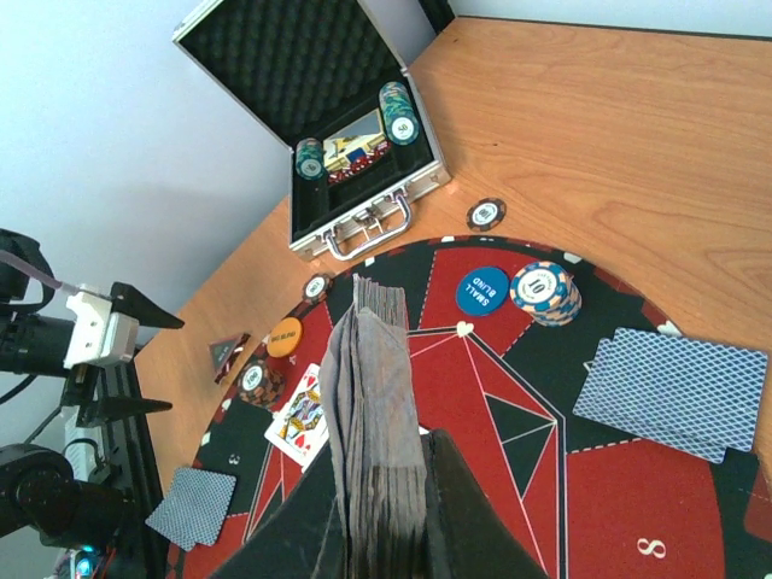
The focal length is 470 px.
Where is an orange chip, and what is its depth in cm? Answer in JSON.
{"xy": [285, 337], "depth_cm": 52.6}
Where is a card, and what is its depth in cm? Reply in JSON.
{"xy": [296, 431], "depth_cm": 44.8}
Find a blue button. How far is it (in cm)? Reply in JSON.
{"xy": [480, 292], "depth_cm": 41.5}
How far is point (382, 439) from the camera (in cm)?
8.2
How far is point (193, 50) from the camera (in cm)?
56.1
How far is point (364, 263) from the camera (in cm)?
52.2
